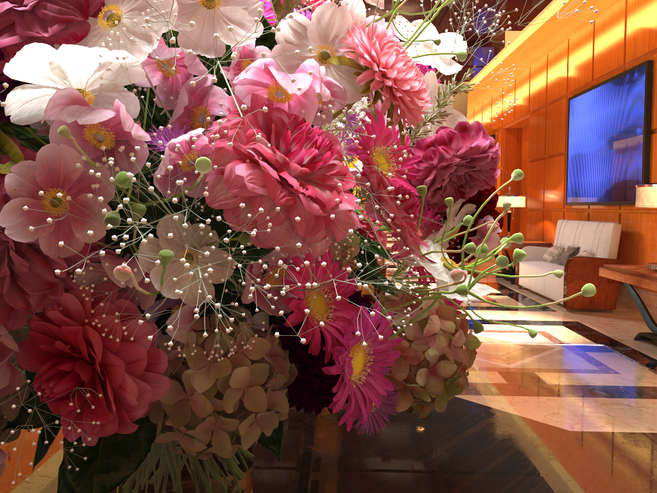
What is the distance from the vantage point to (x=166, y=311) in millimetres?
446

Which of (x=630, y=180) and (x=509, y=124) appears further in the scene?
(x=509, y=124)

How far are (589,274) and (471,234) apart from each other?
5.91m

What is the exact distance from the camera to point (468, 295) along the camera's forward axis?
697cm

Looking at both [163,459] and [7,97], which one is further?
[163,459]

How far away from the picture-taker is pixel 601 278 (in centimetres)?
589

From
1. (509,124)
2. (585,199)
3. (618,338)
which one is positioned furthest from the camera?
(509,124)

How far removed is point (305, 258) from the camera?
17.1 inches

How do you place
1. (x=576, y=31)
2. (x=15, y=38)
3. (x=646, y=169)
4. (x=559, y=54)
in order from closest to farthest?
(x=15, y=38) < (x=646, y=169) < (x=576, y=31) < (x=559, y=54)

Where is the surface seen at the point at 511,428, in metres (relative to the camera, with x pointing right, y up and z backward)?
(0.27, -0.30, -0.83)

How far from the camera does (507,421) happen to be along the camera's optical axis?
0.86 m

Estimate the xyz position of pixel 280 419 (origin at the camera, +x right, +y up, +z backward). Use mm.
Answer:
(-38, -157, -456)

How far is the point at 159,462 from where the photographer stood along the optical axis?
0.54m

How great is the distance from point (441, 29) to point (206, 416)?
7.28 metres

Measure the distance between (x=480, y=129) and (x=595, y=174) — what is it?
7064 mm

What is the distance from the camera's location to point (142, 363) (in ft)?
1.22

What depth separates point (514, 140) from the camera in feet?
36.2

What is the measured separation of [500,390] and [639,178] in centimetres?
567

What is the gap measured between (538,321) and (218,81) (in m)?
5.48

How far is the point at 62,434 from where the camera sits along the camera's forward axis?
44 cm

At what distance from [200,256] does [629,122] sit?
669 cm

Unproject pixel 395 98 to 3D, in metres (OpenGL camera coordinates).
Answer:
(0.05, 0.09, -0.42)

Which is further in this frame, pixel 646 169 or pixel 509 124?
pixel 509 124
